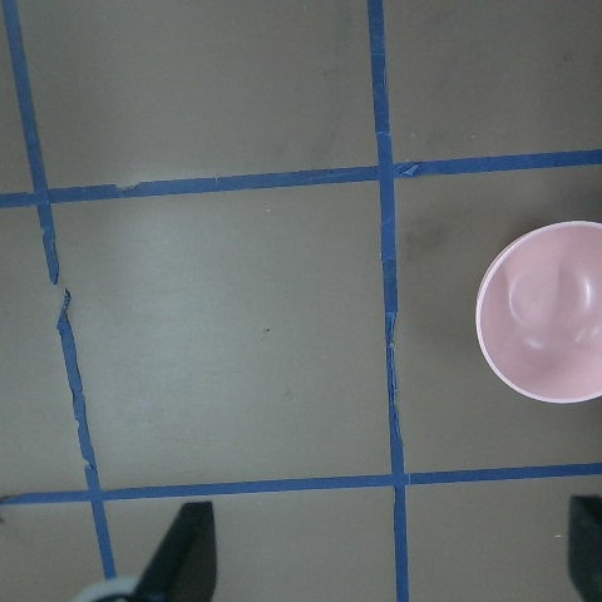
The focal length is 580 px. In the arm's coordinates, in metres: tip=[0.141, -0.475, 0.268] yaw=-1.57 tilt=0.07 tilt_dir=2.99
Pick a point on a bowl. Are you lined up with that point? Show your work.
Bowl: at (572, 297)
Going straight down, the gripper lands at: (368, 318)
Gap right in the image ≈ 0.146 m
Gap up in the image ≈ 0.013 m
Image right, in the arm's axes = (cos(yaw), sin(yaw)) = (cos(-1.57), sin(-1.57)) = (0.001, -1.000)
Image up, in the arm's axes = (-sin(yaw), cos(yaw)) = (1.000, 0.001)
Move = gap right × image right + gap up × image up = 0.146 × (0.001, -1.000) + 0.013 × (1.000, 0.001) = (0.013, -0.146) m
Target = tip + move = (0.141, -0.475) + (0.013, -0.146) = (0.154, -0.621) m
Length of the move = √(0.013² + (-0.146)²) = 0.147 m
Lined up (within 0.02 m)? 0.147 ≥ 0.02, so no
